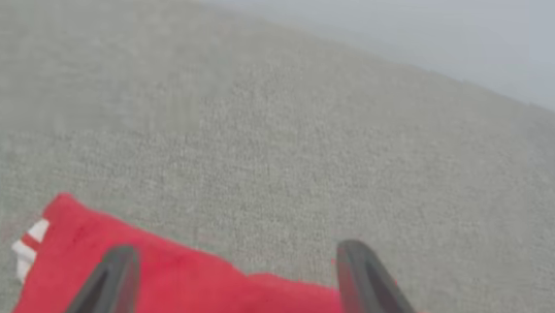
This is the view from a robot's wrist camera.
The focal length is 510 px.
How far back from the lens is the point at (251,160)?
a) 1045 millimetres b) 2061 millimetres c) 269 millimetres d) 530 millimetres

c

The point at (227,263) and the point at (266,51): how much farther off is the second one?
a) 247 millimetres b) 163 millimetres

b

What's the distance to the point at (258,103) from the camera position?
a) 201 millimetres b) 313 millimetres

b

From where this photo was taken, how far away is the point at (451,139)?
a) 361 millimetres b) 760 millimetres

a

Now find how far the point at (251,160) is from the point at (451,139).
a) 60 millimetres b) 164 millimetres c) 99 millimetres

b

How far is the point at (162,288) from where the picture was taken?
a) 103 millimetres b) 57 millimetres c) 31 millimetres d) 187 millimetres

d

